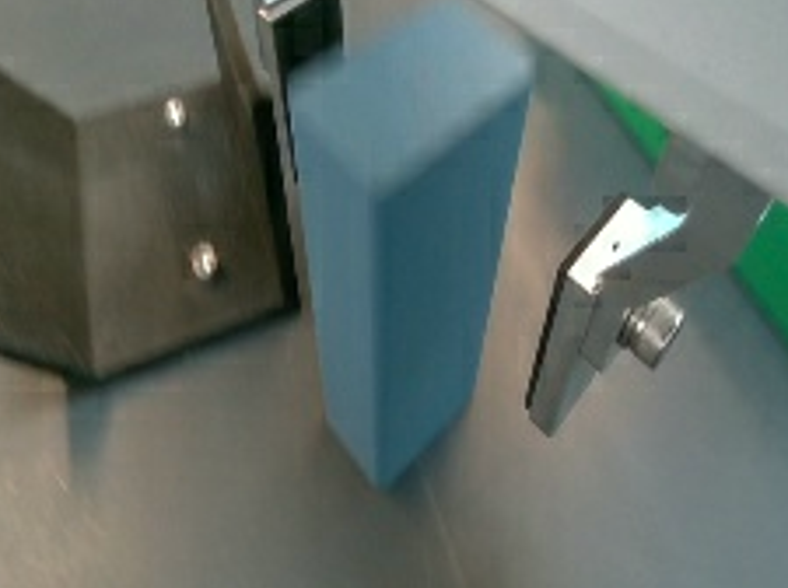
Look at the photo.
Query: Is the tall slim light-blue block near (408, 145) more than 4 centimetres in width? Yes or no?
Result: Yes.
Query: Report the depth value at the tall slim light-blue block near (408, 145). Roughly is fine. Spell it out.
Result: Eleven centimetres.
